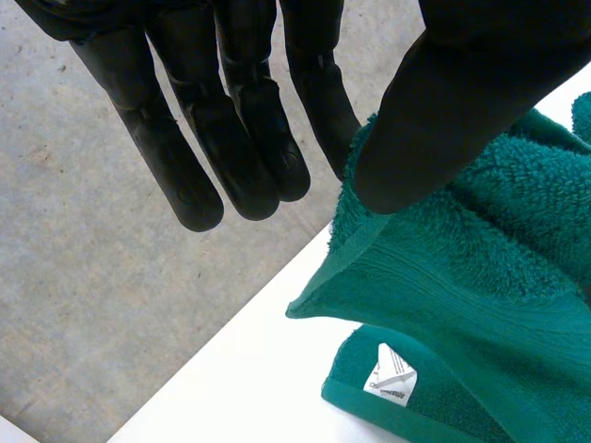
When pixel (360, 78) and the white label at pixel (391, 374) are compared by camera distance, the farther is pixel (360, 78).
